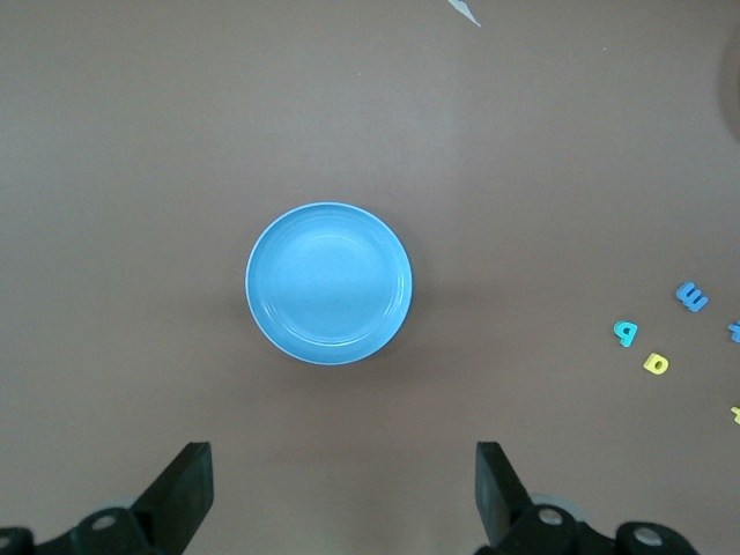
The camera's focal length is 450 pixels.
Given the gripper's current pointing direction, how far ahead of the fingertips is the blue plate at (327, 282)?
Around 0.391 meters
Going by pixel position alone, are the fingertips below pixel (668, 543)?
No
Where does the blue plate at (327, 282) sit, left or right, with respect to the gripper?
Left
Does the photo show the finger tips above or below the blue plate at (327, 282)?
Below
